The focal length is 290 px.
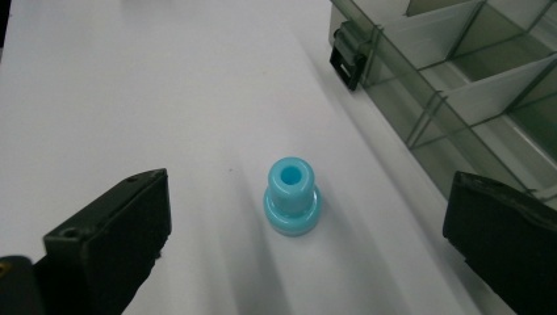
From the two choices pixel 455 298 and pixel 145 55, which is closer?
pixel 455 298

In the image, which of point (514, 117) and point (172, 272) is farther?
point (514, 117)

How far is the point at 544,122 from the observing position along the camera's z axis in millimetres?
142

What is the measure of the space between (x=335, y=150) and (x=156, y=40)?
0.522 feet

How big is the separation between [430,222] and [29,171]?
0.214 metres

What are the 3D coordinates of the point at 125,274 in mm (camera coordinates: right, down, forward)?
(-35, 27, 65)

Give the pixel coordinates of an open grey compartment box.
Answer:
(460, 79)

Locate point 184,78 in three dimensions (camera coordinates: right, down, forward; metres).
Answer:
(-0.063, -0.053, 0.191)

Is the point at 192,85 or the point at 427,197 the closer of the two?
the point at 427,197

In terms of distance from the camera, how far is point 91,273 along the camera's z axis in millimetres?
54

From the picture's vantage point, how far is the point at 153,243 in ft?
0.250

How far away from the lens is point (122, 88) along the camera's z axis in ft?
0.620

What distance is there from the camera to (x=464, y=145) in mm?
112

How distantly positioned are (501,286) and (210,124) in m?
0.147

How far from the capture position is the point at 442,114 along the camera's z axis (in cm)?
11.8

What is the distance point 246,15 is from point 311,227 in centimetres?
17.6

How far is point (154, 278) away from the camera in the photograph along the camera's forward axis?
0.127m

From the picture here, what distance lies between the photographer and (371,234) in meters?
0.132
